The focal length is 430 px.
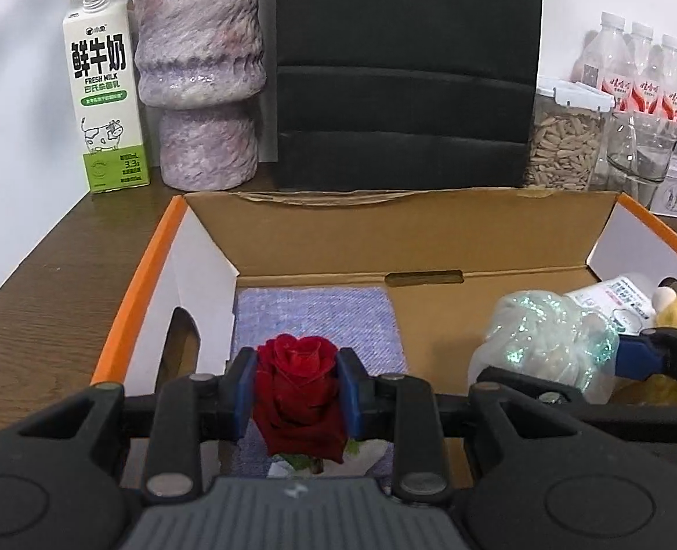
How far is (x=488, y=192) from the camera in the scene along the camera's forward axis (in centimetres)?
27.7

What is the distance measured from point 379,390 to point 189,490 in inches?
2.30

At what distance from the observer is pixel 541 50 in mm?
458

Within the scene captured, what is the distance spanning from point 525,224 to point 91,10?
1.480 feet

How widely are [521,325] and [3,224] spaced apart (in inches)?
29.75

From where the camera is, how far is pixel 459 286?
305 mm

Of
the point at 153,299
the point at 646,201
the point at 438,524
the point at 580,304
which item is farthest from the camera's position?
the point at 646,201

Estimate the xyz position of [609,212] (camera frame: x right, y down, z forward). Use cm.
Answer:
(22.2, -4.7, 30.1)

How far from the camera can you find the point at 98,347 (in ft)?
0.80

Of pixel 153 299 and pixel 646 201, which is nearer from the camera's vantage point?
pixel 153 299

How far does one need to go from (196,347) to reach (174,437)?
0.455 feet

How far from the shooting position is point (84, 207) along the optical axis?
40.4 centimetres

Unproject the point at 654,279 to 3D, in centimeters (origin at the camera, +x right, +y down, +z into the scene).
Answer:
(22.9, 0.7, 25.2)

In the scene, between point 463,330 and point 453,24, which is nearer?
point 463,330

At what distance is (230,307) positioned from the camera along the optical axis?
261 millimetres

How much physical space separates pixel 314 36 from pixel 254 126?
0.13m

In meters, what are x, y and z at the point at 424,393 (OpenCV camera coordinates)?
(0.020, 0.027, 0.097)

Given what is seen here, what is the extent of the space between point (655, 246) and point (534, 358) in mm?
193

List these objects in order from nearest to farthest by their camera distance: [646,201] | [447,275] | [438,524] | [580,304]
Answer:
[438,524] → [580,304] → [447,275] → [646,201]

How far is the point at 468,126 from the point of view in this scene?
400 mm

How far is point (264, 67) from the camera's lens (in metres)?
0.41

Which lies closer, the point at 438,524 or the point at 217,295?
the point at 438,524

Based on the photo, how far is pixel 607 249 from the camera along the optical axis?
0.999ft
